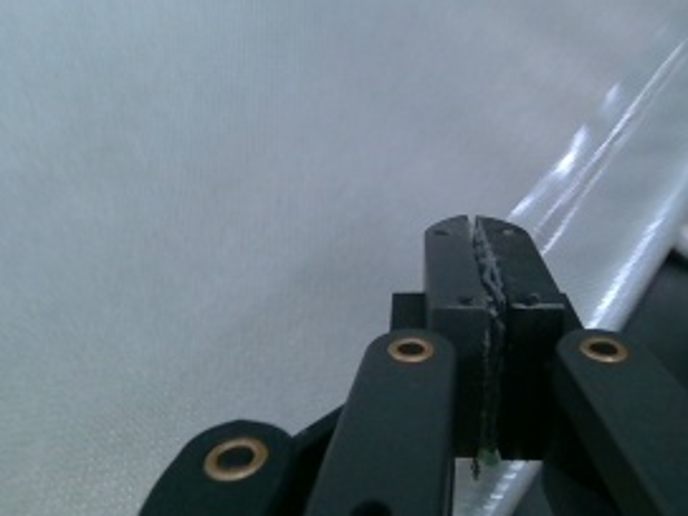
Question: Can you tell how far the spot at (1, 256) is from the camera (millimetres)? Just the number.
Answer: 175

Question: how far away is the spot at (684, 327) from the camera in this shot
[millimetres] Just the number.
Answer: 270

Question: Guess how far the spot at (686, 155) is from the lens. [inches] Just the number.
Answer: 5.3

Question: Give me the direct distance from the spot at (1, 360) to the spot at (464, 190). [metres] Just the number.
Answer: 0.141

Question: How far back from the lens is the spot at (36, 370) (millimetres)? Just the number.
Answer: 160

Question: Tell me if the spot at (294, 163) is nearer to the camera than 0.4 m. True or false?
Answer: true

